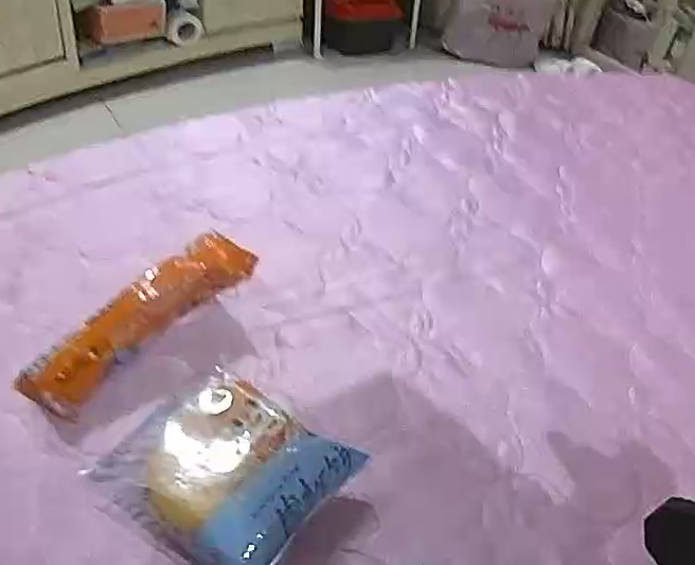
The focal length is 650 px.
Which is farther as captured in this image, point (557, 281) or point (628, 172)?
point (628, 172)

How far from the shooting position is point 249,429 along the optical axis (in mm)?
207

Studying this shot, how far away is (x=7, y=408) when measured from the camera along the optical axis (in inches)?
9.27

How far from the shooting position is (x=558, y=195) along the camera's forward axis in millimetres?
387

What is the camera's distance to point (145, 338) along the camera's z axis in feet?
0.82

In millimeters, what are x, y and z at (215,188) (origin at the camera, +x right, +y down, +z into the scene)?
(-73, -55, 362)

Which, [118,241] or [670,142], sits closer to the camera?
[118,241]

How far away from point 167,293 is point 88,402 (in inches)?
2.12

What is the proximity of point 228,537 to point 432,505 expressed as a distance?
75 millimetres

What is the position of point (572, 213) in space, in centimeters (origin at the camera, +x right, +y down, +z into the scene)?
(13.3, -4.6, 37.3)

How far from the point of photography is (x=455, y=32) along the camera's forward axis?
1.73 meters

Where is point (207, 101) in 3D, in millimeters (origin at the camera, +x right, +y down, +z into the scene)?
(-311, -430, 1445)

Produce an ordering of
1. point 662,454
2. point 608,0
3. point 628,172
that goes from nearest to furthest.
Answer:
1. point 662,454
2. point 628,172
3. point 608,0

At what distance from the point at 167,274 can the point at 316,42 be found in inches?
60.51

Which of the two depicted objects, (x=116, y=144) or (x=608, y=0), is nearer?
(x=116, y=144)

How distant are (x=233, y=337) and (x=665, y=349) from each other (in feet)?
0.67

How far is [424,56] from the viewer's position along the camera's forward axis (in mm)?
1753

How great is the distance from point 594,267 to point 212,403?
22.0cm

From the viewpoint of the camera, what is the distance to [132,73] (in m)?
1.49

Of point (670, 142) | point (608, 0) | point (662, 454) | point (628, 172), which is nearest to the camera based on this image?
point (662, 454)

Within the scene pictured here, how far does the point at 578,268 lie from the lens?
33.1 cm

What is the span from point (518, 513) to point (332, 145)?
0.863 feet

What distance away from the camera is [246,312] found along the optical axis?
0.28 meters
